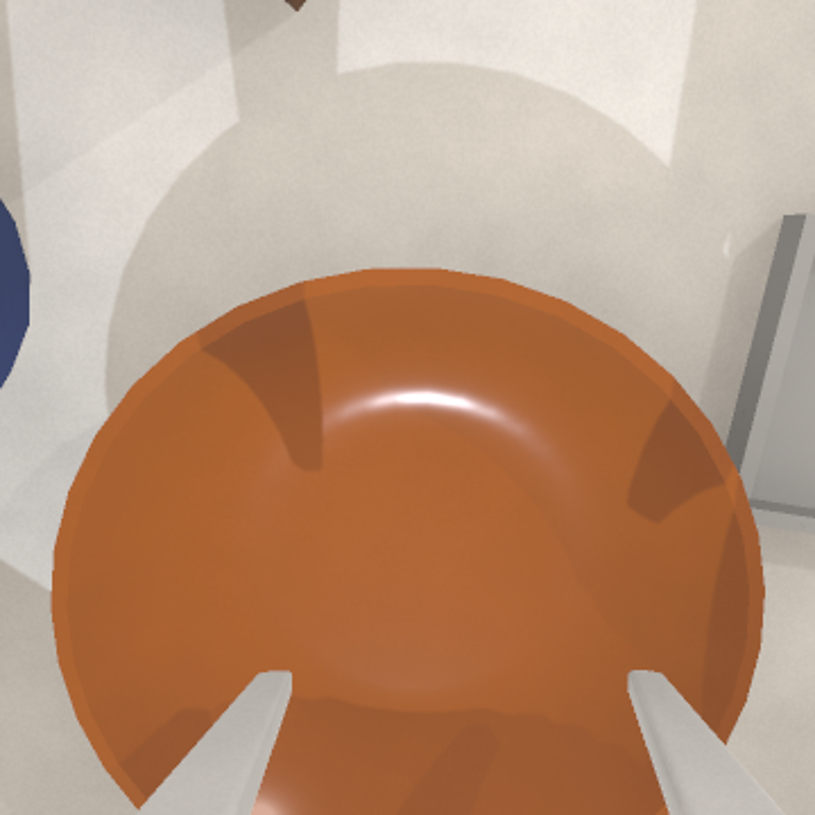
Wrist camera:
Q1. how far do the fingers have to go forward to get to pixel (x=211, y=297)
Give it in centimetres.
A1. 3.4 centimetres forward.

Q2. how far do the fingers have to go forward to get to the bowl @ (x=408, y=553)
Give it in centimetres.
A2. 2.9 centimetres forward.

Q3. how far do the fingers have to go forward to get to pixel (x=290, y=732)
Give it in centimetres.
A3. 2.2 centimetres forward.

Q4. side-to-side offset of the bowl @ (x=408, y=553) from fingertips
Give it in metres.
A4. Probably 0.011 metres left.

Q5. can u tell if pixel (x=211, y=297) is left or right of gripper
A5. Left for pixel (x=211, y=297).

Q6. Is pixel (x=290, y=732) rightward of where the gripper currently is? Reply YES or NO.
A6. NO.

